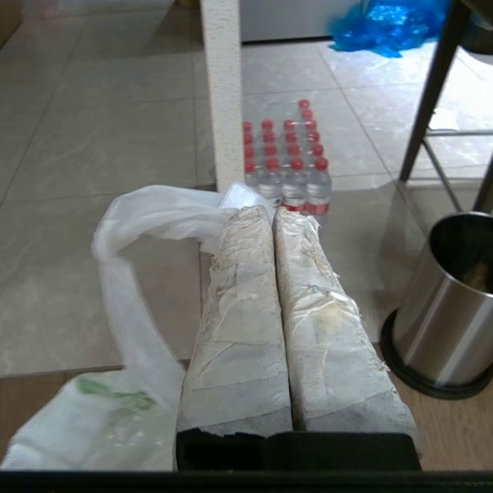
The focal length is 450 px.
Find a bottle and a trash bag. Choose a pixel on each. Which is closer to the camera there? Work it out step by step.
Bottle: pixel (320, 179), depth ≈ 110.1 cm
Trash bag: pixel (386, 26), depth ≈ 207.1 cm
Compare the depths: 110.1 < 207.1
Closer to the camera: bottle
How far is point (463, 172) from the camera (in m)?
1.395
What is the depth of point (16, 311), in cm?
106.0
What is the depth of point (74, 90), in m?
1.914
